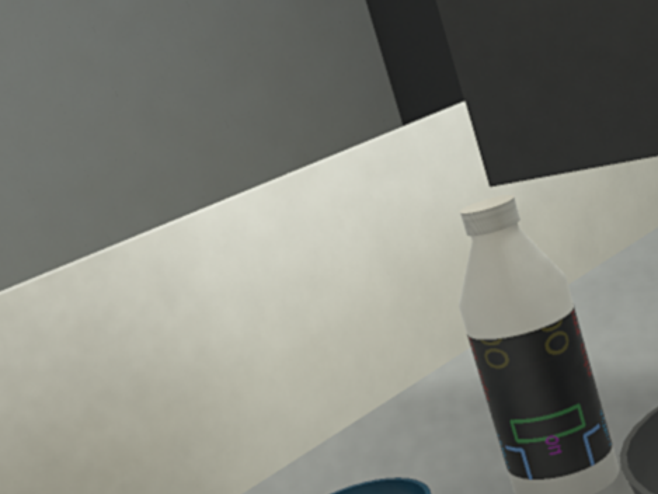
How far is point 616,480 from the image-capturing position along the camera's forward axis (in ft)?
1.978

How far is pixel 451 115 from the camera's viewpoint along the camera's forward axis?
1.243 meters

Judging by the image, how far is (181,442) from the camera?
0.970 meters

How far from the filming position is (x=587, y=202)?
1.403 m

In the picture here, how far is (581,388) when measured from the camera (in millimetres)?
591

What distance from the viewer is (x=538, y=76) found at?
0.756m

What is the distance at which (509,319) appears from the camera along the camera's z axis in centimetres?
57.8
